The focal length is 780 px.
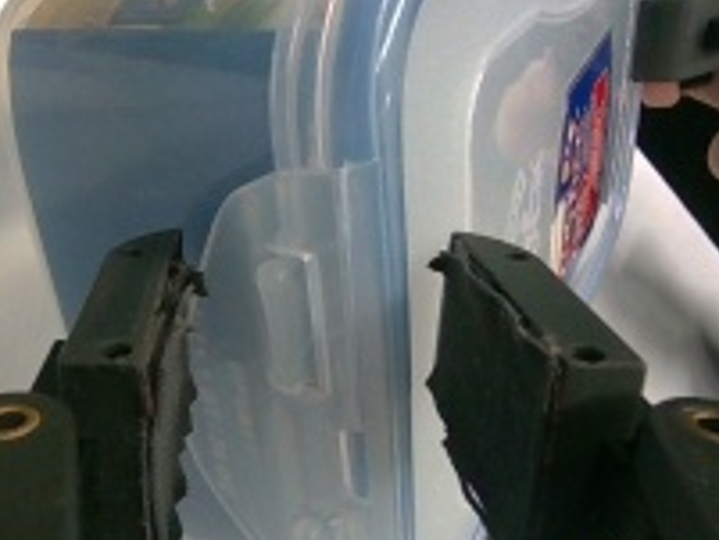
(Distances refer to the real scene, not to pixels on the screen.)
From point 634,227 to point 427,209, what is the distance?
0.360 metres

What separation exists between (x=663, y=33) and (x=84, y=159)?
0.175 m

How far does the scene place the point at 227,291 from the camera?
109mm

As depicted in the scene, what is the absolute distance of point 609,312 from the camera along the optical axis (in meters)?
0.376

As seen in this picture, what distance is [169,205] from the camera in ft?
0.374

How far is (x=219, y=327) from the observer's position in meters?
0.114

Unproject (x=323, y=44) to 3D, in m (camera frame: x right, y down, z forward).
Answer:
(-0.004, -0.026, 0.090)

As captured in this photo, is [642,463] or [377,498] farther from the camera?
[377,498]

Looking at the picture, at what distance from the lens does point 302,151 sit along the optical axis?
9.4 cm

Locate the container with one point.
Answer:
(488, 59)

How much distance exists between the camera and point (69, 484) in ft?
0.193

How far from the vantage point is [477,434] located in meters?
0.095

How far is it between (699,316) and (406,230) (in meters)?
0.384

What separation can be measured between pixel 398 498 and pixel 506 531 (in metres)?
0.029

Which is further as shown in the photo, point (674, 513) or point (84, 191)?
point (84, 191)

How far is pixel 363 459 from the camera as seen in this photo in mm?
111

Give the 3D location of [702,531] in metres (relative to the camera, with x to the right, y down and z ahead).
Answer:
(0.025, 0.020, 0.062)

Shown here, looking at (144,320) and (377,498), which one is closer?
(144,320)
